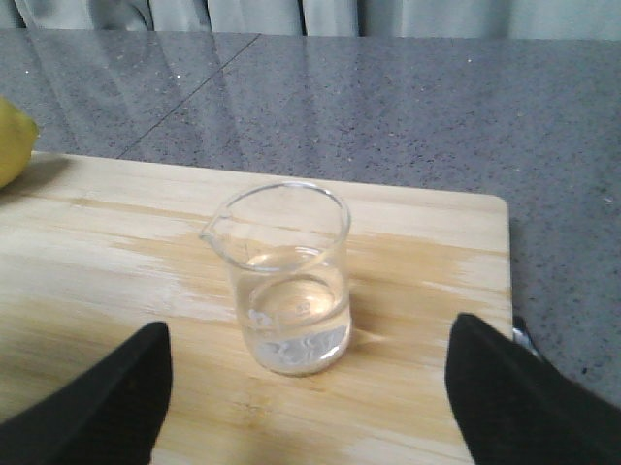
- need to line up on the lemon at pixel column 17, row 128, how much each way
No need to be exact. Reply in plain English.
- Just 0.17 meters left and 0.02 meters up.
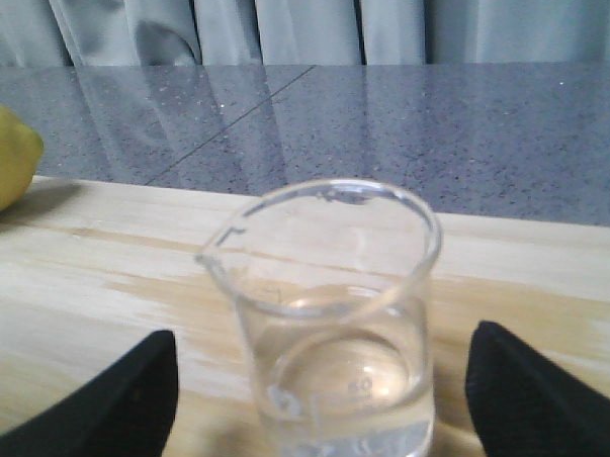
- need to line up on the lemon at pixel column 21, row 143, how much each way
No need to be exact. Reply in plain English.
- Just 0.15 meters left and 0.02 meters up.
